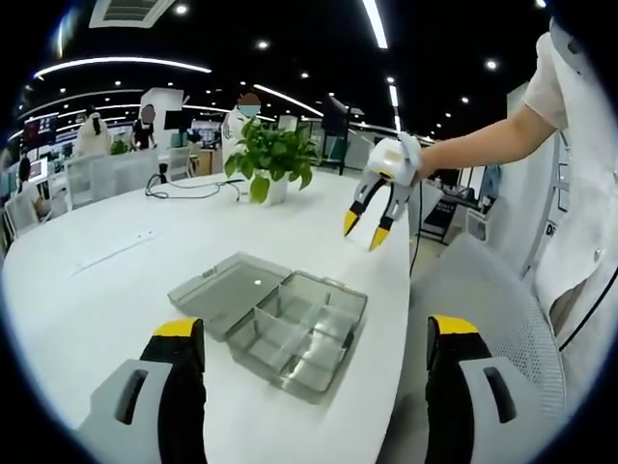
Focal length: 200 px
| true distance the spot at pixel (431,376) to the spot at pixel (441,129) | 21ft. |
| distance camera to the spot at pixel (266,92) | 14ft. |
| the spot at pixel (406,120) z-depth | 15ft. |
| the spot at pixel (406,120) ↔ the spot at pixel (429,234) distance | 12ft. |
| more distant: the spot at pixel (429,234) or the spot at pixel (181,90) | The spot at pixel (181,90). |
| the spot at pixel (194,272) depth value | 1ft. |
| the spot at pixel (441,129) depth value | 14ft. |
